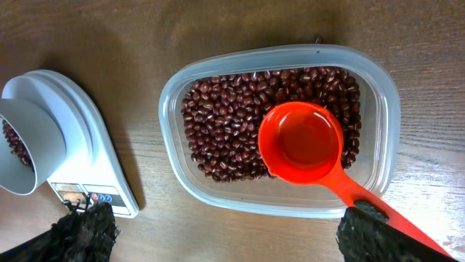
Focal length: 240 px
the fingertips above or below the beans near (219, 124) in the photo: below
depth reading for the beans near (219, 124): 192 millimetres
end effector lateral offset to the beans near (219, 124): 10 millimetres to the left
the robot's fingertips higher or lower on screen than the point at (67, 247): higher
